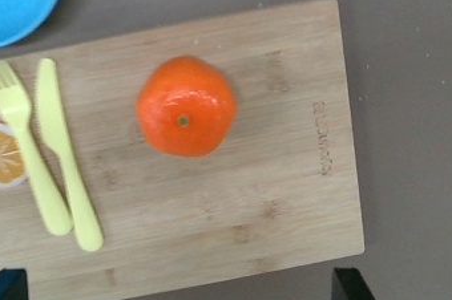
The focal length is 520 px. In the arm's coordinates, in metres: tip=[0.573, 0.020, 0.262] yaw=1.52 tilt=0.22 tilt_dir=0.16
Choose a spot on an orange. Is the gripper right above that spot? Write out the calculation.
Orange: pixel (185, 102)
Spot straight below the gripper: (184, 84)
Offset right in the image ~ 0.001 m
Offset up in the image ~ -0.012 m
Image right, in the arm's axes = (cos(yaw), sin(yaw)) = (cos(1.52), sin(1.52)) = (0.051, 0.999)
Image up, in the arm's axes = (-sin(yaw), cos(yaw)) = (-0.999, 0.051)
Move = offset right * image right + offset up * image up = 0.001 * (0.051, 0.999) + (-0.012) * (-0.999, 0.051) = (0.012, 0.000) m
New position = tip + move = (0.573, 0.020) + (0.012, 0.000) = (0.585, 0.020) m
Length of the move = sqrt(0.012**2 + 0.000**2) = 0.012 m
Lined up (within 0.02 m)? 0.012 < 0.02, so yes
